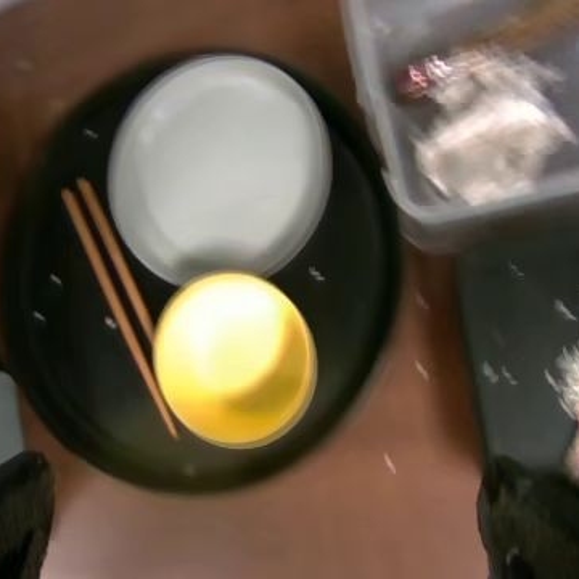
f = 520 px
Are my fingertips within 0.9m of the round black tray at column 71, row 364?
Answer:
Yes.
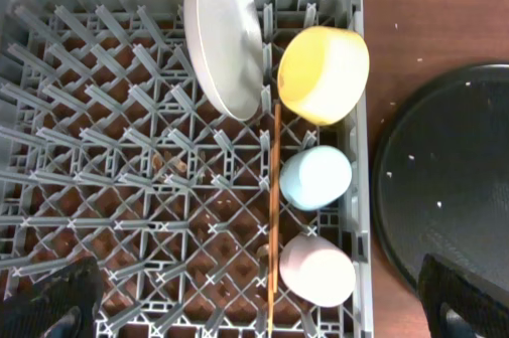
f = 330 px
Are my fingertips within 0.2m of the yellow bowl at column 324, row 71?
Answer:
No.
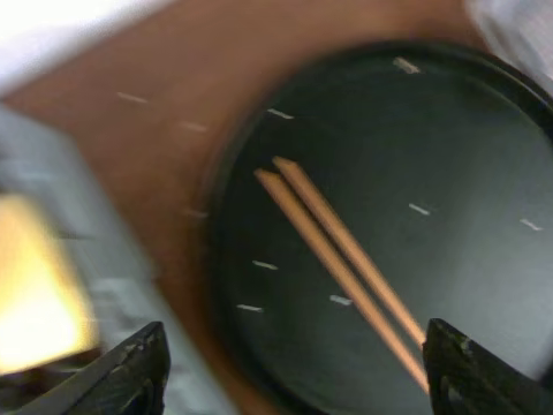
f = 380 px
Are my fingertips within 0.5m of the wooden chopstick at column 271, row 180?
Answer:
Yes.
